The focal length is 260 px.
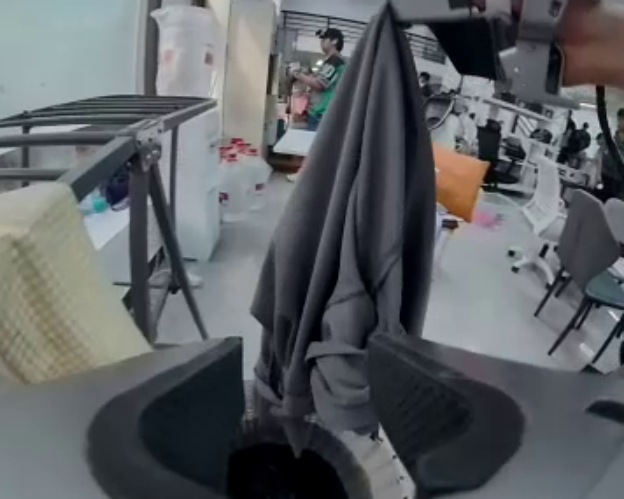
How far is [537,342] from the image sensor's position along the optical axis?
1.21m

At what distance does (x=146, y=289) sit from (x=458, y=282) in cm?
174.8

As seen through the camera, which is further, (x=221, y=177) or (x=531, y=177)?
(x=531, y=177)

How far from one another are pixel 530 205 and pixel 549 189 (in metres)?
0.32

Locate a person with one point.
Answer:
(321, 76)

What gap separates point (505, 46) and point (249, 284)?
4.563 ft

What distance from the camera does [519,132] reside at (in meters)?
3.40

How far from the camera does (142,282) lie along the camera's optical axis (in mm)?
320

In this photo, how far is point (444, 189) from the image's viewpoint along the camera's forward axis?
1.41m

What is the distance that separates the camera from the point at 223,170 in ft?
5.65

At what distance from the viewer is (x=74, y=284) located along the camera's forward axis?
14.2 cm

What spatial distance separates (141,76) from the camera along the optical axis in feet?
4.20

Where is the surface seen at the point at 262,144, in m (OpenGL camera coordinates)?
(-0.509, 1.055, -2.492)

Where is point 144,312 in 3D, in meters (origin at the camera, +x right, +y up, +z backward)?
(-0.227, -0.092, -0.328)

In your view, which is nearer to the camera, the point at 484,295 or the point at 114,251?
the point at 114,251

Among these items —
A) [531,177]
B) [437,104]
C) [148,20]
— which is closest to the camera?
[148,20]

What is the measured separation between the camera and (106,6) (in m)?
0.77

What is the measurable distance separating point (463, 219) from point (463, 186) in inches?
7.71
